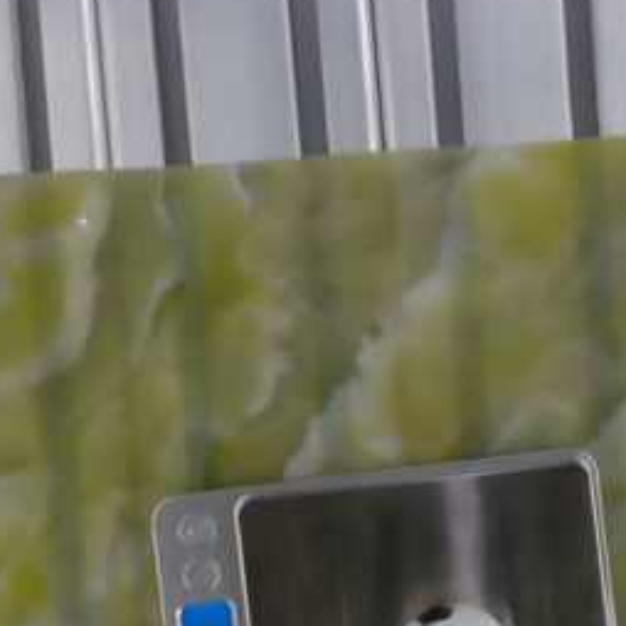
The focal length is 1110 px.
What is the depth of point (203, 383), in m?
0.33
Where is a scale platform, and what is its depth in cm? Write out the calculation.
Pixel: (306, 563)
Edge pixels: (163, 607), (604, 552)
Apparent size = sqrt((604 - 163)^2 + (607 - 552)^2) = 444 px
Actual size ≈ 12.6 cm
Depth = focal length * actual size / apparent size = 1110 * 12.6 / 444 = 31.5 cm
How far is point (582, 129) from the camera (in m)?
0.33
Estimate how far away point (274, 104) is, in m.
0.33
